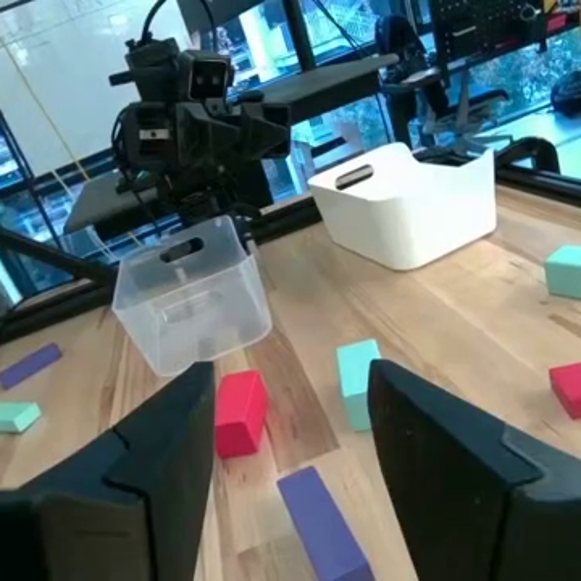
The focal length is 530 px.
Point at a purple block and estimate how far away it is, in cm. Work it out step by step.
Position in the image: (330, 546)
Edges: (302, 542), (344, 521)
Apparent size = sqrt((344 - 302)**2 + (542 - 521)**2) = 47 px
True size ~ 2.4 cm
Depth = focal length * true size / apparent size = 530 * 2.4 / 47 = 27.1 cm
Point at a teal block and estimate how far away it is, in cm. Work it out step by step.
Position in the image: (578, 263)
Edges: (576, 246), (576, 297)
Apparent size = 297 - 246 = 51 px
True size ~ 3.9 cm
Depth = focal length * true size / apparent size = 530 * 3.9 / 51 = 40.5 cm
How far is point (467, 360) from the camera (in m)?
0.375
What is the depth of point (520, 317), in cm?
39.8
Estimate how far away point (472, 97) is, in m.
3.199
